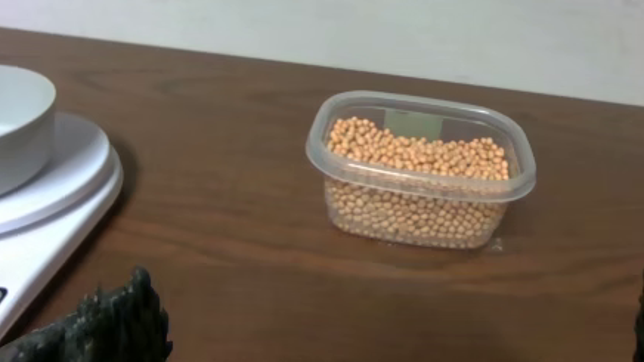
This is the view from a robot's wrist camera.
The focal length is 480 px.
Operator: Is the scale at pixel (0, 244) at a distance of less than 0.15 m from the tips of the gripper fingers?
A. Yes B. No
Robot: B
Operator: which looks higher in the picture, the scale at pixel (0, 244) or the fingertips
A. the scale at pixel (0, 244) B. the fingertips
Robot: A
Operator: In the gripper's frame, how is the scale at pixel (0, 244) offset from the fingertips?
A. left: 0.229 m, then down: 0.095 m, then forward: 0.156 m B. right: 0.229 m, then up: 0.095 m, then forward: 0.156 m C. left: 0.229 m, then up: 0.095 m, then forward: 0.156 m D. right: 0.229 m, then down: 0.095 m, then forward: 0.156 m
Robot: A
